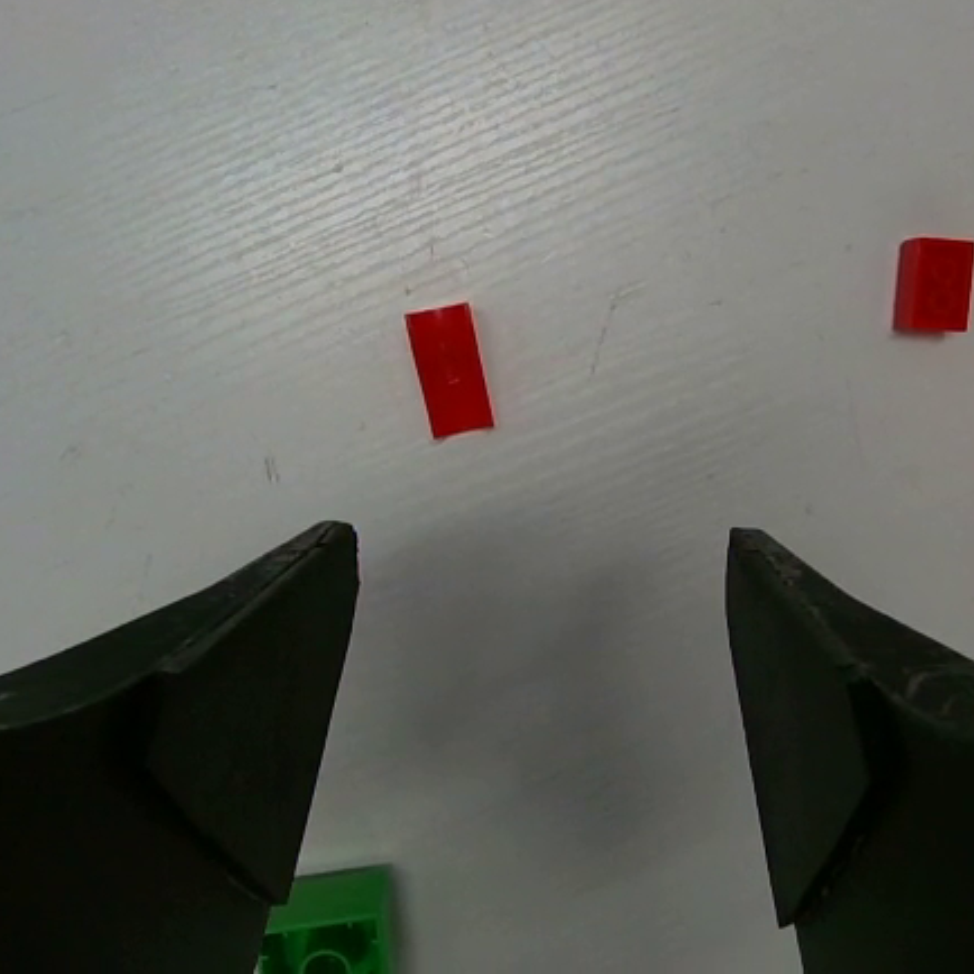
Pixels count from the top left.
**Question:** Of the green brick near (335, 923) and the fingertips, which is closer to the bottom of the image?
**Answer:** the green brick near (335, 923)

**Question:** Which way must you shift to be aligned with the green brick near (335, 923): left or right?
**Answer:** left

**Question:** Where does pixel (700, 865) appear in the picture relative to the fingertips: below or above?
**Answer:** below

